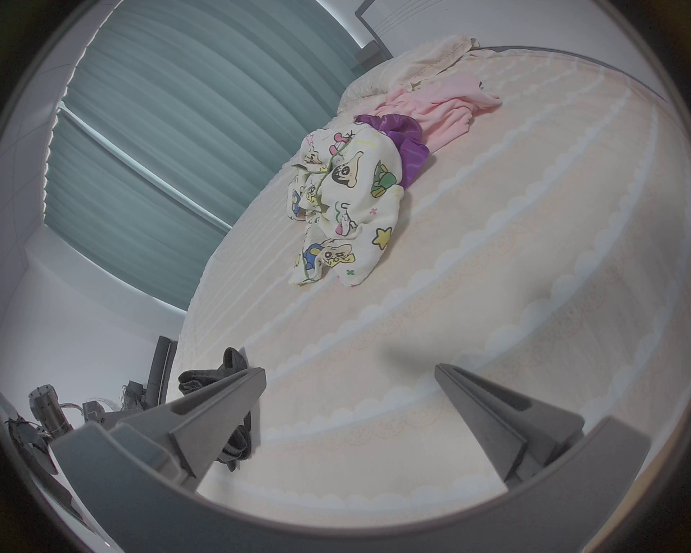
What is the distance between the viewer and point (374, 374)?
0.145 m

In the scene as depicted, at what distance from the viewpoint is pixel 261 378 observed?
8.8 centimetres

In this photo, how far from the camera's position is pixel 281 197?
2.034ft

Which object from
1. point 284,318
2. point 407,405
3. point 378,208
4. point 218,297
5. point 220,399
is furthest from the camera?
point 218,297

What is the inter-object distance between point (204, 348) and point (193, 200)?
1.470m

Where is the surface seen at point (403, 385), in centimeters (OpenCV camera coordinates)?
(4.4, 8.2, 12.5)

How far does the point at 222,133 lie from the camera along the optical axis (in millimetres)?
998

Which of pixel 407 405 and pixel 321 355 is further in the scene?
pixel 321 355

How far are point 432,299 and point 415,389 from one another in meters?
0.071

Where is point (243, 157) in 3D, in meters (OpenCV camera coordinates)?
(-0.786, -0.916, 1.178)

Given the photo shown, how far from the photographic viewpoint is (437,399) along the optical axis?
106 millimetres

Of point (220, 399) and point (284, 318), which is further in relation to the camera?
point (284, 318)

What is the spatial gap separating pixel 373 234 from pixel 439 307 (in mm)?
90

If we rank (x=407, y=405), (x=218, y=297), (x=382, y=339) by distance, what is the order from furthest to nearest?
(x=218, y=297), (x=382, y=339), (x=407, y=405)

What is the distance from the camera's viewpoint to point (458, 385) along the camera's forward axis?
0.213 ft

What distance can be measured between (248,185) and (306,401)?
5.406ft

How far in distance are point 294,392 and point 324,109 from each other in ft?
5.377

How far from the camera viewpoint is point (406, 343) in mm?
140

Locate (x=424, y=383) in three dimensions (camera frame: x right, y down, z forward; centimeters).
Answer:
(5.7, 7.6, 11.7)

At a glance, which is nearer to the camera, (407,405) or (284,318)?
(407,405)

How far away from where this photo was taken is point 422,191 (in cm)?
20.1

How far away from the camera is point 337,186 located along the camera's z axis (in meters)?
0.208

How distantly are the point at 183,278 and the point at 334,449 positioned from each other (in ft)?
8.153
